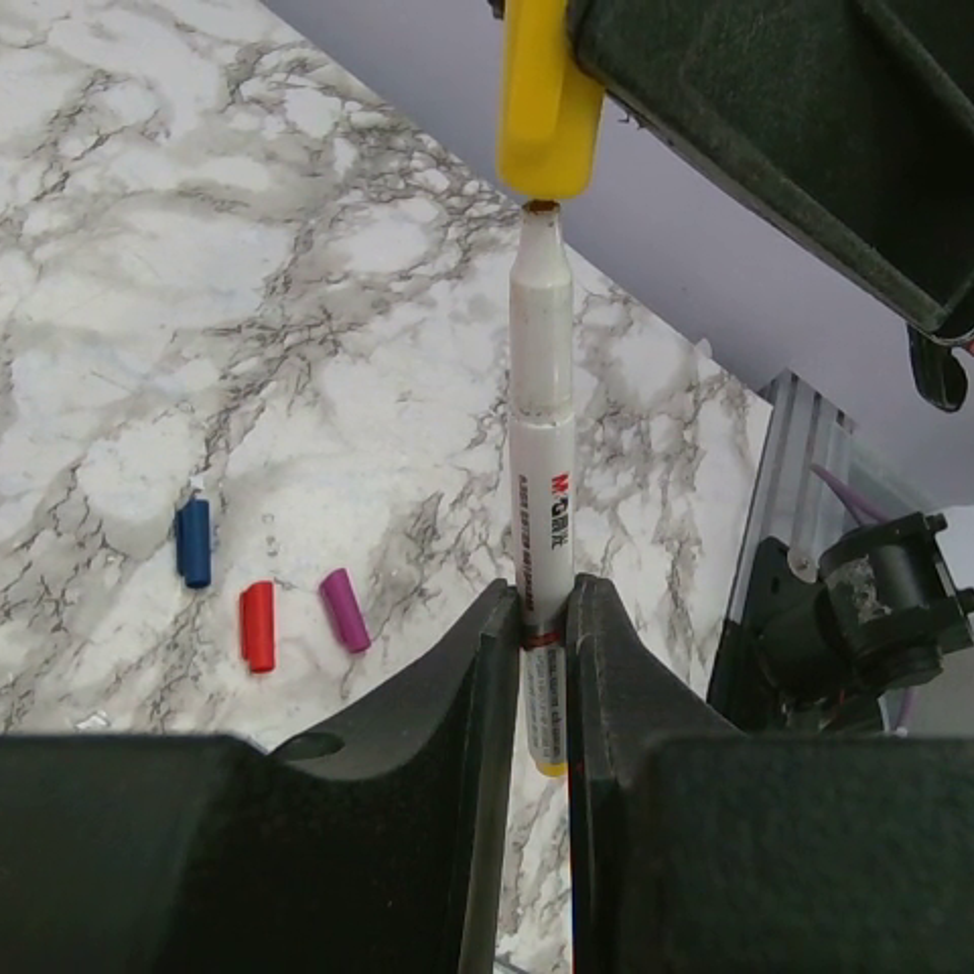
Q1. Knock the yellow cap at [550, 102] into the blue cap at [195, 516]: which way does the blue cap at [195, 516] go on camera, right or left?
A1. Left.

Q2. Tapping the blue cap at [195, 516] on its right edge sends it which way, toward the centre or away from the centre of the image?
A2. Away from the centre.

